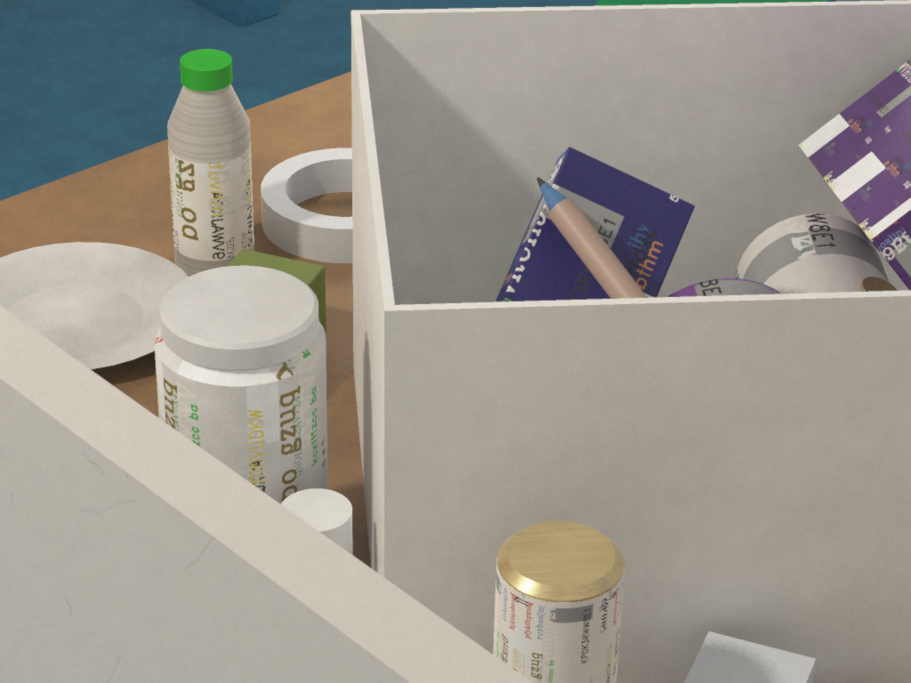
### Tell me the distance between the camera and the bottle at pixel x=209, y=165. Tell me briefly.
Estimated at 1.4 m.

### Which of the spot at pixel x=596, y=467 and the spot at pixel x=341, y=152 is at the greater distance from the camera? Tell me briefly.
The spot at pixel x=341, y=152, by depth.

### Is the spot at pixel x=729, y=597 set back farther from the camera than the spot at pixel x=778, y=227?
No.

